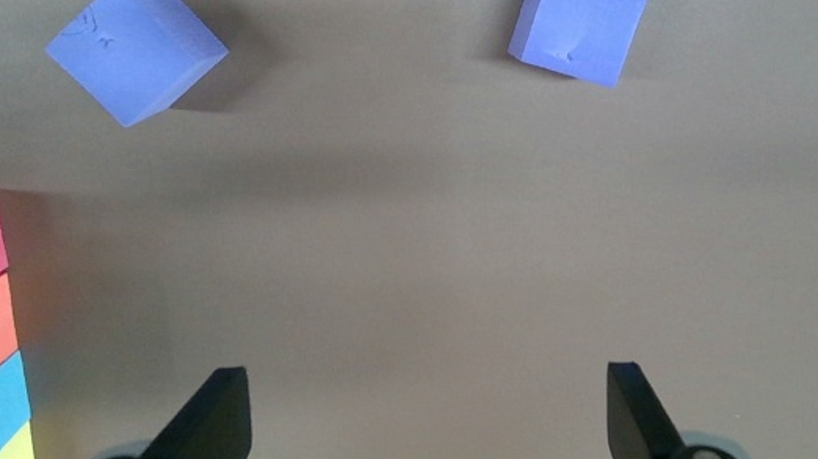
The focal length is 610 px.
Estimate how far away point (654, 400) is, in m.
0.127
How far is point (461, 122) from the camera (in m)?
0.420
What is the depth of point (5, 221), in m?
0.419
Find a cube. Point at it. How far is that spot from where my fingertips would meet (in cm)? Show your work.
Where the fingertips would meet: at (428, 375), depth: about 16.4 cm
Cube: at (137, 49), depth: about 33.7 cm
Forward = object depth - fingertip depth = 33.7 - 16.4 = 17.3 cm
Right of the fingertips: about -17.5 cm
Down from the fingertips: about -11.9 cm
Total distance = sqrt(forward^2 + right^2 + down^2) = sqrt(17.3^2 + (-17.5)^2 + (-11.9)^2) = 27.3 cm
